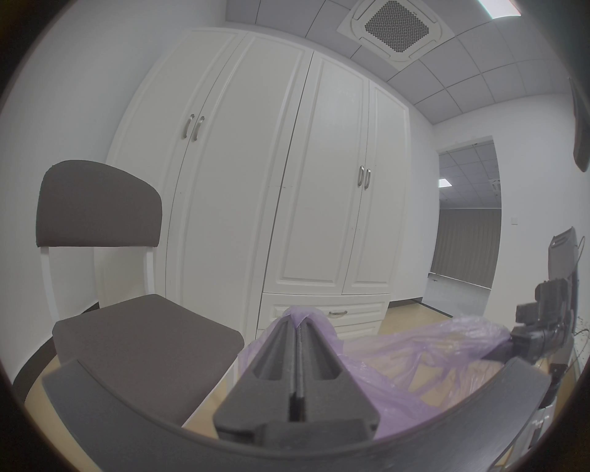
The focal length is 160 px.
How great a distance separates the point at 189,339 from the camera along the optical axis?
28.0cm

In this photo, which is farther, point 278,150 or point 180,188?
point 278,150

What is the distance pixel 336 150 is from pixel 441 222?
6.708 meters

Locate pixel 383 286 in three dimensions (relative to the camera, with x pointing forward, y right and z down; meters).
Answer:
(0.854, 0.529, 0.295)

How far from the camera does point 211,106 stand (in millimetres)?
490

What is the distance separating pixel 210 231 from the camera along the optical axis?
552 millimetres

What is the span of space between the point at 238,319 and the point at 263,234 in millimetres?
386

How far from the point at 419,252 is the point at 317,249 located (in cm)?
193.3

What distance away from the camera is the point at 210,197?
1.770 feet

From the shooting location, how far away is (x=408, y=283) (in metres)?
1.781

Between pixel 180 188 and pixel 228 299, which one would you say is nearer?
pixel 180 188

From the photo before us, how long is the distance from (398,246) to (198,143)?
1144 millimetres

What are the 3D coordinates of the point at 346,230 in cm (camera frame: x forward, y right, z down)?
(73.1, 24.2, -2.8)

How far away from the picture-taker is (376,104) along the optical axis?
732 millimetres

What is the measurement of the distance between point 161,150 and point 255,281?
646 millimetres

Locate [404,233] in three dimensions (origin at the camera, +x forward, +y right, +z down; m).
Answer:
(0.858, 0.670, -0.023)

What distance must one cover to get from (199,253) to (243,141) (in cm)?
46.6

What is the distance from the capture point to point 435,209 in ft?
6.168

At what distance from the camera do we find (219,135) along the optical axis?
520mm

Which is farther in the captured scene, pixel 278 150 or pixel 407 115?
pixel 407 115

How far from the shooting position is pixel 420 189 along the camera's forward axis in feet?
5.602

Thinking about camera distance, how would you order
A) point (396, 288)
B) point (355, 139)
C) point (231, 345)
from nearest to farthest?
point (231, 345) → point (355, 139) → point (396, 288)

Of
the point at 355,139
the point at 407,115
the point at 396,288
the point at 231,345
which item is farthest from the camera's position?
the point at 396,288
